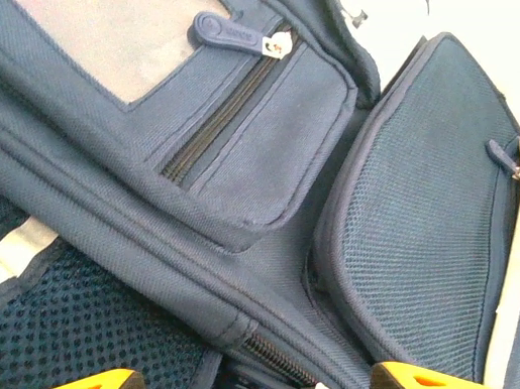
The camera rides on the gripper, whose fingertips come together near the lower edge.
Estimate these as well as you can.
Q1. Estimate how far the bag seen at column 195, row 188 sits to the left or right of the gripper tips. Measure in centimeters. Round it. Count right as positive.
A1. -2

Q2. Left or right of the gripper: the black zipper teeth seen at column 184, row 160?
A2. left

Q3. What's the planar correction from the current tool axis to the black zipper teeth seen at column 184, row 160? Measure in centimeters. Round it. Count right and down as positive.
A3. (-2, -4)

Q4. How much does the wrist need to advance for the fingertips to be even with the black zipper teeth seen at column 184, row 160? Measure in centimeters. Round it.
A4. 6

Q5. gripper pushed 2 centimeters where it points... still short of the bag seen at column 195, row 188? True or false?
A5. true

